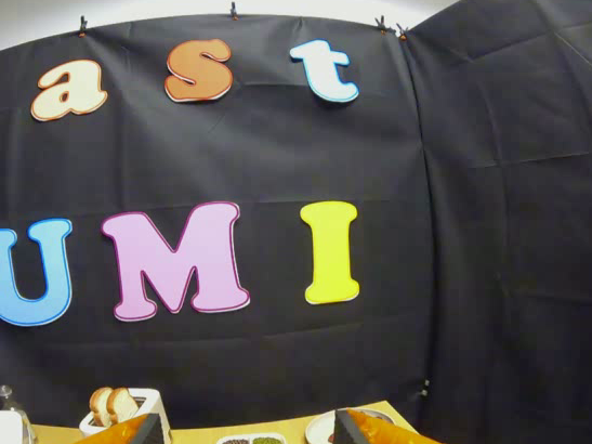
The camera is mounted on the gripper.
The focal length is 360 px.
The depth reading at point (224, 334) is 83 centimeters.
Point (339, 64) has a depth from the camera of 116 centimeters.
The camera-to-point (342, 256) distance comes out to 98 centimeters.
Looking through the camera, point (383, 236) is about 104 centimeters away.
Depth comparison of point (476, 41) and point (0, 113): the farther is point (476, 41).
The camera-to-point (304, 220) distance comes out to 96 centimeters.
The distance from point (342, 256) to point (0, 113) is 114 centimeters.
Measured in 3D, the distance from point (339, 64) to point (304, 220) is 71 centimeters.
